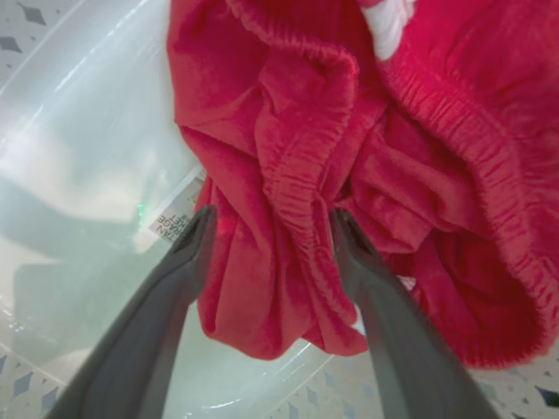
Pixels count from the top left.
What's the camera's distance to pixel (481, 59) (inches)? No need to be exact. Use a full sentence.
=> The estimated depth of pixel (481, 59) from the camera is 4 inches.
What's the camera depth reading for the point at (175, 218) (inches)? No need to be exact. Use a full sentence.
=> The camera sees the point at (175, 218) at a depth of 6 inches.
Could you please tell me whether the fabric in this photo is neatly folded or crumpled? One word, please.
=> Crumpled
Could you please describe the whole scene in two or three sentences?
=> Two dark gripper fingers reach up from the bottom of the view towards a bunched-up piece of red fabric with a bit of white on it. The fabric lies in or on a pale, smooth, rounded container. Beneath that is a light surface patterned with grey-blue diamond shapes.
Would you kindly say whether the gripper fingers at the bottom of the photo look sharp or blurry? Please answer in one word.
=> Blurry
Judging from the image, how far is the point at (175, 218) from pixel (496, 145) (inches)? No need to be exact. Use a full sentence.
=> The actual distance between the point at (175, 218) and pixel (496, 145) is close to 5 inches.
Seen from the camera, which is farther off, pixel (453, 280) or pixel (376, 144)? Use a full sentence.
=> Of pixel (453, 280) and pixel (376, 144), the one with the larger depth is pixel (453, 280).
